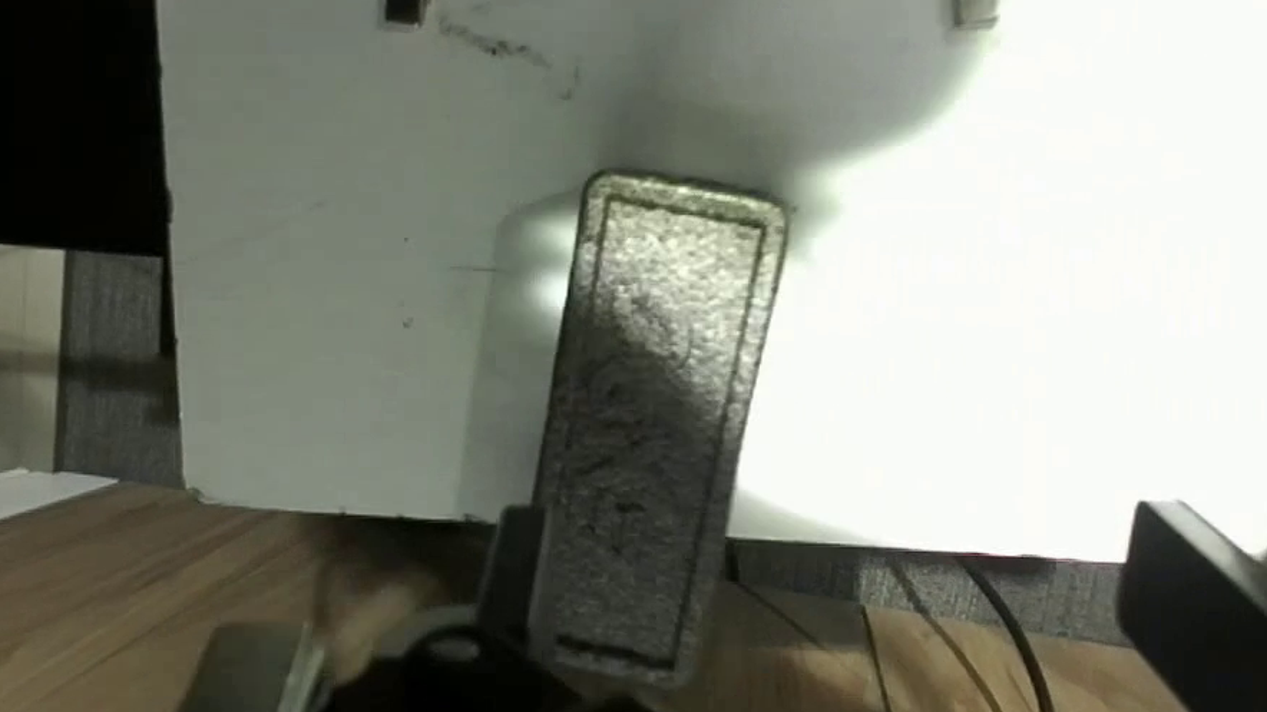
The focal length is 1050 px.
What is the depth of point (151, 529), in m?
1.168
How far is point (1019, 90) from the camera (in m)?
0.256
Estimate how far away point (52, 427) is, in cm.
134.6
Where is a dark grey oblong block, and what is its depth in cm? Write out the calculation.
Location: (678, 255)
Edge pixels: (600, 670), (691, 184)
Size in pixels = √((691 - 600)² + (670 - 184)²) = 494 px
Real size ≈ 12.3 cm
Distance from the camera = focal length · real size / size in pixels = 1050 · 12.3 / 494 = 26.1 cm
